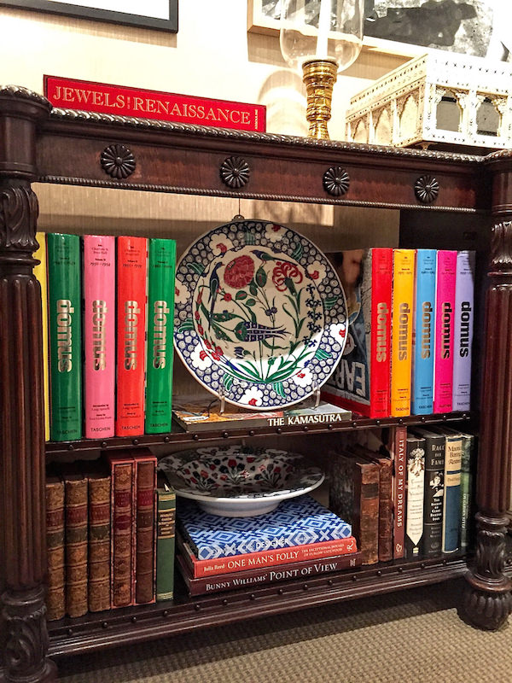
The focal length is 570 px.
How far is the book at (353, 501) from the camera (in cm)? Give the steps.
Edges: (363, 458), (363, 565)
Actual size ≈ 21.5 cm
Apparent size = 565 − 458 = 107 px
Depth = focal length × actual size ÷ apparent size = 570 × 21.5 ÷ 107 = 114.5 cm
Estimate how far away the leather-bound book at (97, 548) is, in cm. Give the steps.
Edges: (99, 467), (99, 611)
Actual size ≈ 24.8 cm
Apparent size = 611 − 467 = 144 px
Depth = focal length × actual size ÷ apparent size = 570 × 24.8 ÷ 144 = 98.2 cm
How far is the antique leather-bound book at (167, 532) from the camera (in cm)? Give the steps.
Edges: (166, 483), (164, 601)
Actual size ≈ 20.9 cm
Apparent size = √((166 − 164)² + (601 − 483)²) = 118 px
Depth = focal length × actual size ÷ apparent size = 570 × 20.9 ÷ 118 = 101.0 cm
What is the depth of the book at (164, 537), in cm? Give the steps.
Edges: (165, 478), (163, 601)
Actual size ≈ 21.9 cm
Apparent size = √((165 − 163)² + (601 − 478)²) = 123 px
Depth = focal length × actual size ÷ apparent size = 570 × 21.9 ÷ 123 = 101.5 cm
